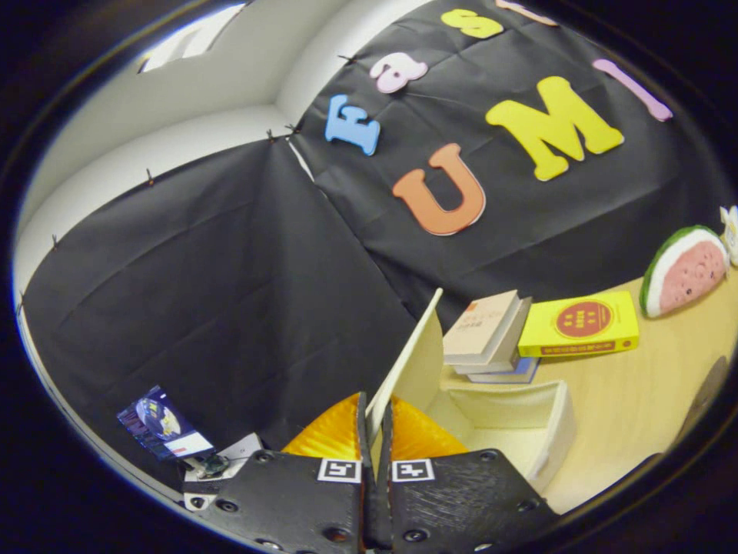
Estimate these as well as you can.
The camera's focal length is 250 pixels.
What's the camera depth reading for the spot at (266, 265)?
The spot at (266, 265) sits about 92.7 cm away.
Where along the depth axis is the spot at (510, 401), counting from the camera?
27.0 cm from the camera.
distance camera the spot at (505, 228)
Its depth is about 70.9 cm.
